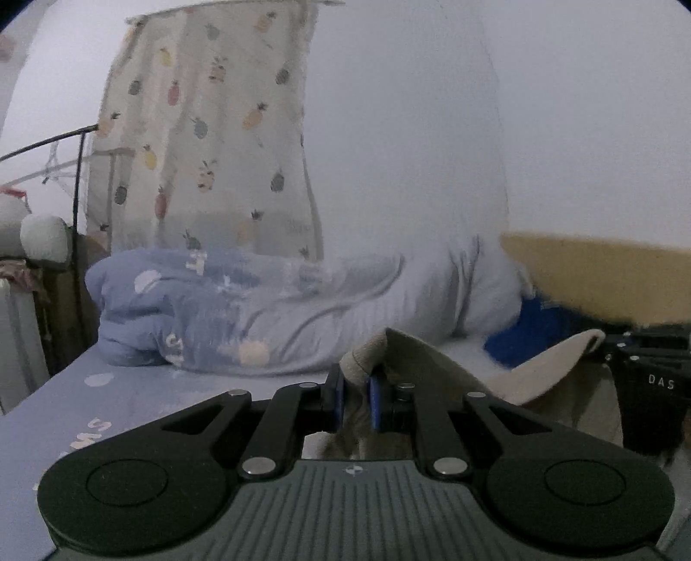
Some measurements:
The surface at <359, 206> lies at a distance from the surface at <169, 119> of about 100 centimetres.
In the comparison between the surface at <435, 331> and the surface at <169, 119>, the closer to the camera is the surface at <435, 331>.
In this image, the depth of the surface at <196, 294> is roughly 81 centimetres.
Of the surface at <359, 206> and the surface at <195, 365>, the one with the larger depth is the surface at <359, 206>.
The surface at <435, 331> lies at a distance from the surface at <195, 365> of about 71 centimetres.
